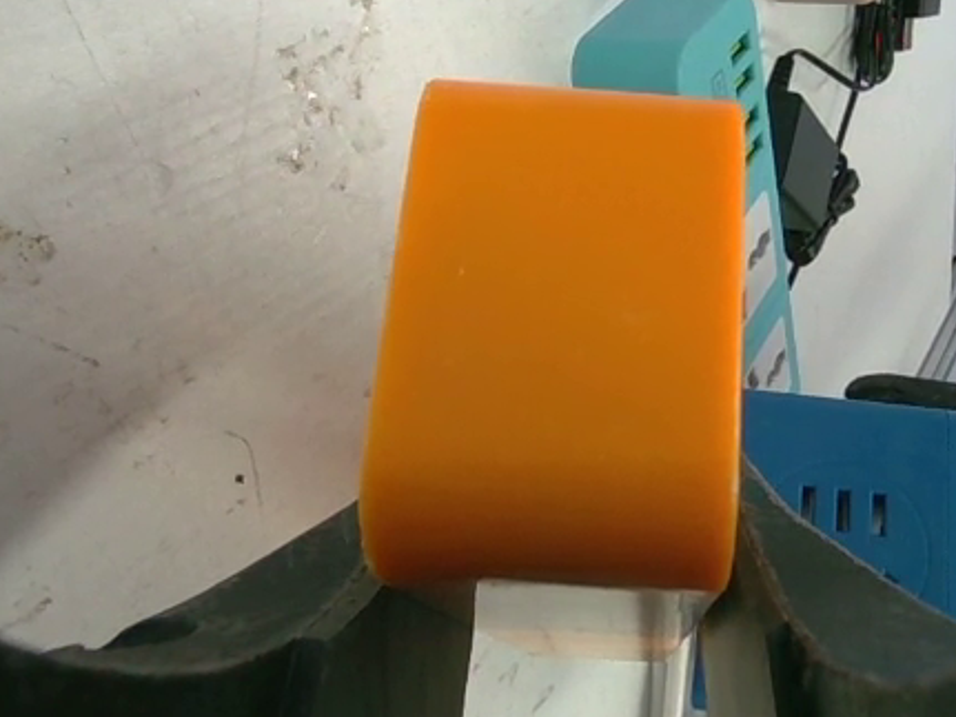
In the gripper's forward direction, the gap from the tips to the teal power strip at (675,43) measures 123 mm.
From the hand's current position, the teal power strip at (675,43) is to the right.
